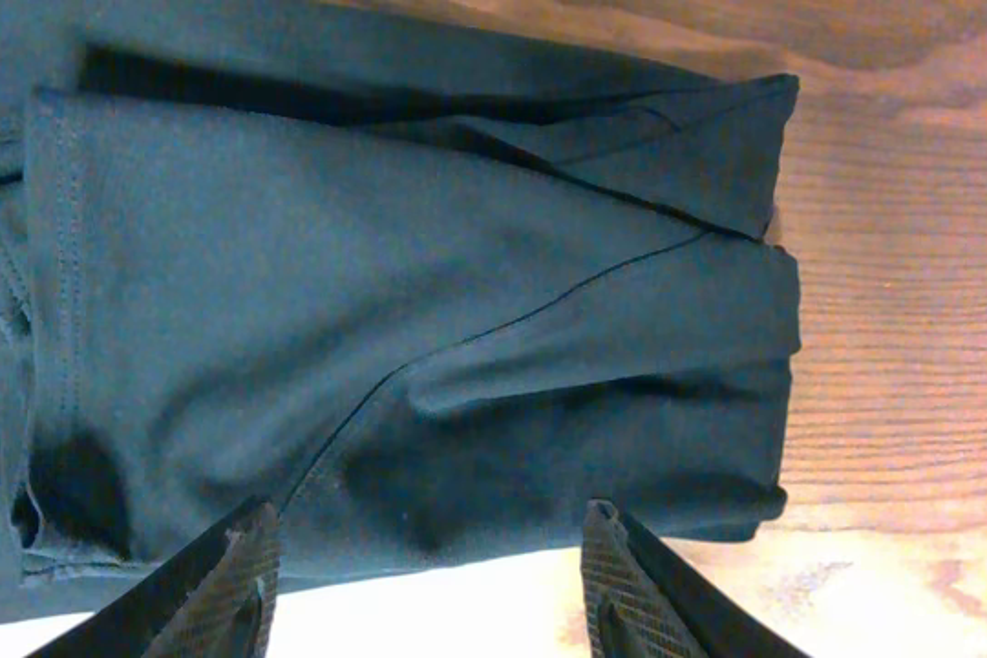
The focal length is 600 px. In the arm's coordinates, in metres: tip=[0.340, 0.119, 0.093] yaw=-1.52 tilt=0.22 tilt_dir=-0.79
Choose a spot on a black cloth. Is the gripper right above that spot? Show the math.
Black cloth: pixel (350, 271)
Going straight down, the gripper lands at: (380, 349)
Error right in the image ≈ -0.009 m
Error up in the image ≈ 0.026 m
Image right, in the arm's axes = (cos(yaw), sin(yaw)) = (cos(-1.52), sin(-1.52)) = (0.051, -0.999)
Image up, in the arm's axes = (-sin(yaw), cos(yaw)) = (0.999, 0.051)
Move = error right · image right + error up · image up = -0.009 · (0.051, -0.999) + 0.026 · (0.999, 0.051) = (0.026, 0.010) m
Target = tip + move = (0.340, 0.119) + (0.026, 0.010) = (0.366, 0.129) m
Distance to move = √(0.026² + 0.010²) = 0.028 m
Lined up (within 0.02 m)? 0.028 ≥ 0.02, so no
